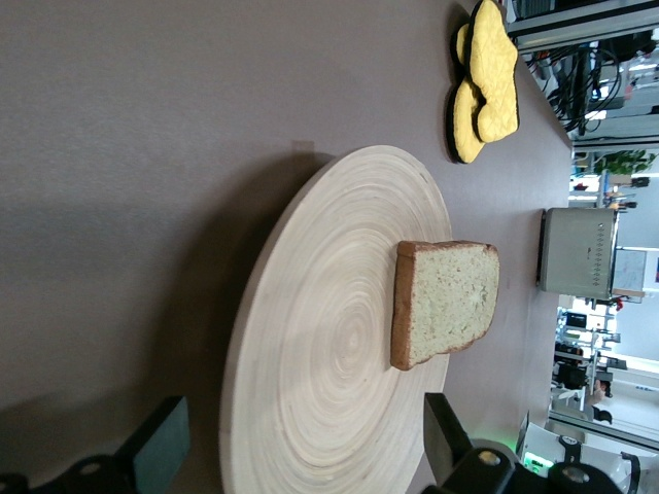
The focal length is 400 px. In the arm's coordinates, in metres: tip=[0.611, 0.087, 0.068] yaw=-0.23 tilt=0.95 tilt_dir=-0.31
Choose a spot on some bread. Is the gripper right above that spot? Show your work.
Bread: at (447, 280)
Going straight down, the gripper lands at: (241, 377)
Gap right in the image ≈ 0.242 m
Gap up in the image ≈ 0.001 m
Image right, in the arm's axes = (cos(yaw), sin(yaw)) = (cos(-0.23), sin(-0.23)) = (0.974, -0.228)
Image up, in the arm's axes = (-sin(yaw), cos(yaw)) = (0.228, 0.974)
Move = gap right × image right + gap up × image up = 0.242 × (0.974, -0.228) + 0.001 × (0.228, 0.974) = (0.236, -0.054) m
Target = tip + move = (0.611, 0.087) + (0.236, -0.054) = (0.847, 0.033) m
Length of the move = √(0.236² + (-0.054)²) = 0.242 m
Lined up (within 0.02 m)? 0.242 ≥ 0.02, so no
